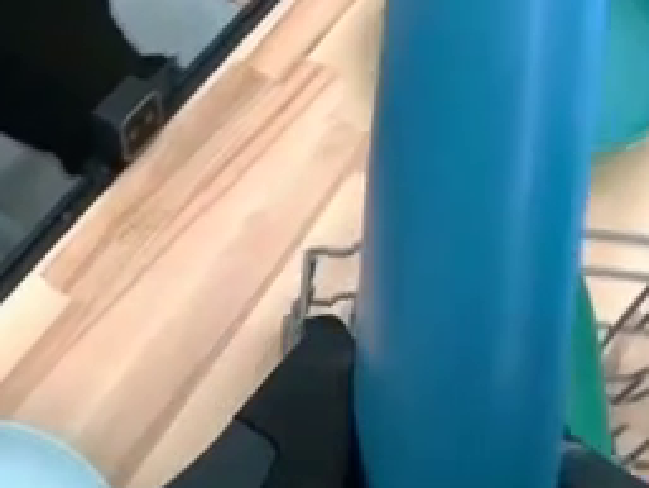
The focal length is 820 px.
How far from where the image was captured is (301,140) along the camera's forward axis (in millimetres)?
635

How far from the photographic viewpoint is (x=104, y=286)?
556mm

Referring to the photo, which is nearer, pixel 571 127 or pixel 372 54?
pixel 571 127

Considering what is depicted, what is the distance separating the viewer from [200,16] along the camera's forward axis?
1.685m

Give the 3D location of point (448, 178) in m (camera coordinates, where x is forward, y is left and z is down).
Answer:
(0.061, -0.009, -0.005)

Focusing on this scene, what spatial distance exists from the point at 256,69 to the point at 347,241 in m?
0.171

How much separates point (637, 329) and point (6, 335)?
428 mm

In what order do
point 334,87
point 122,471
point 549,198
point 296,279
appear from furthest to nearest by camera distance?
point 334,87
point 296,279
point 122,471
point 549,198

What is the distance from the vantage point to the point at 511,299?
0.195 ft

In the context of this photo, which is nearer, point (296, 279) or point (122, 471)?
point (122, 471)

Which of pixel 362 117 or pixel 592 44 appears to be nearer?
pixel 592 44

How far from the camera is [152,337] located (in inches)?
21.47

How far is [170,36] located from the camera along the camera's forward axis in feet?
5.411

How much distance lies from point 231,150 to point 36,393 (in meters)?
0.227

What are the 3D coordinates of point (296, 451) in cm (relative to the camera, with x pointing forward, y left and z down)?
(6.9, 0.2, 1.7)

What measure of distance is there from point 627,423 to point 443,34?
55.2cm

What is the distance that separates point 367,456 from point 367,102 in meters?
0.610

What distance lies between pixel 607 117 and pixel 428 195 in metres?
0.635

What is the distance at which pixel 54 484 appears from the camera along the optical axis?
1.567ft

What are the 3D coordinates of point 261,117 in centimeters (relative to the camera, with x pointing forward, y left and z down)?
(64.1, 5.1, -10.0)

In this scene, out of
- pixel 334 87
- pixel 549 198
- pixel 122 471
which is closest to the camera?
pixel 549 198

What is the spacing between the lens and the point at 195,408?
0.527 metres

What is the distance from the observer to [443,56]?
6.2 centimetres
